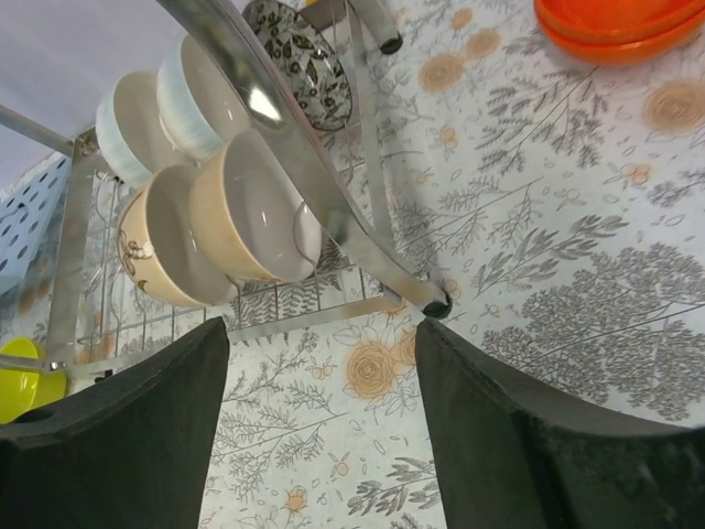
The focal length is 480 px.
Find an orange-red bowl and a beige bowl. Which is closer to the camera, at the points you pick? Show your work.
Orange-red bowl: pixel (602, 54), depth ≈ 30.1 cm
Beige bowl: pixel (171, 270), depth ≈ 33.7 cm
Comparison: 30.1 < 33.7
Answer: orange-red bowl
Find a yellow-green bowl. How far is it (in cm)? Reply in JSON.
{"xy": [18, 391], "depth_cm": 56.7}
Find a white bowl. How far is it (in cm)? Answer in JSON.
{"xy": [138, 149], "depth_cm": 39.7}
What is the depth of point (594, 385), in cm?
29.4
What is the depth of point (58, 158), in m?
0.729
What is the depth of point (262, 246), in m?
0.316
